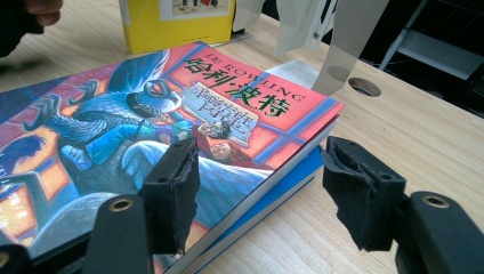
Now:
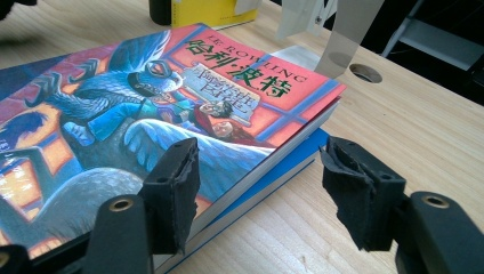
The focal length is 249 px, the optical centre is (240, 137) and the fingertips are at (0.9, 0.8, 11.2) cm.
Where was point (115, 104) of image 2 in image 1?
[114, 126]
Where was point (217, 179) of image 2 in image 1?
[215, 204]
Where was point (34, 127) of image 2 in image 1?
[32, 151]
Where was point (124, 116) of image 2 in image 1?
[122, 138]
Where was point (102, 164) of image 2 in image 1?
[99, 189]
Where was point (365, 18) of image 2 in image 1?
[362, 33]
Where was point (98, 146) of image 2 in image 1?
[95, 170]
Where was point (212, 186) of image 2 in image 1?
[210, 211]
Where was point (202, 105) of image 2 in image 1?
[200, 126]
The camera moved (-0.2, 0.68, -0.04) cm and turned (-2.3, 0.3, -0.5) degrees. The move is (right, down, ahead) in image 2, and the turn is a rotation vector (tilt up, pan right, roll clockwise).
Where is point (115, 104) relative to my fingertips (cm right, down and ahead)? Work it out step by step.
Same point in image 1: (114, 126)
Lens distortion: small
Corrected for the turn = (114, 126) rotated by (2.3, -0.3, 0.5) degrees = (112, 115)
Parallax in y = 115 - 104 = 11 px
Pixels from centre = 115 - 137 = -22 px
Depth = (focal length * move down - pixels from centre * move ahead) / parallax = (249 * 0.68 - (-22) * (-0.04)) / 11 = (169.32 - 0.88) / 11 = 168.44 / 11 = 15.3 cm
Right of the camera = (x - centre x) * depth / focal length = (115 - 240) * 15.3 / 249 = -7.7 cm
Down from the camera = (y - centre y) * depth / focal length = (104 - 137) * 15.3 / 249 = -2.0 cm
From the fingertips = (right, down, depth) - fingertips = (-7.7, -2.0, 15.3) - (0.9, 0.8, 11.2) = (-8.6, -2.8, 4.1) cm
Between the fingers? no
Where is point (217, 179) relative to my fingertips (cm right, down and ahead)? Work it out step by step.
Same point in image 1: (215, 204)
Lens distortion: small
Corrected for the turn = (215, 204) rotated by (2.3, -0.3, 0.5) degrees = (213, 193)
Parallax in y = 193 - 179 = 14 px
Pixels from centre = 193 - 137 = 56 px
Depth = (focal length * move down - pixels from centre * move ahead) / parallax = (249 * 0.68 - 56 * (-0.04)) / 14 = (169.32 - (-2.24)) / 14 = 171.56 / 14 = 12.3 cm
Right of the camera = (x - centre x) * depth / focal length = (217 - 240) * 12.3 / 249 = -1.1 cm
Down from the camera = (y - centre y) * depth / focal length = (179 - 137) * 12.3 / 249 = 2.1 cm
From the fingertips = (right, down, depth) - fingertips = (-1.1, 2.1, 12.3) - (0.9, 0.8, 11.2) = (-2.0, 1.3, 1.1) cm
Between the fingers? maybe
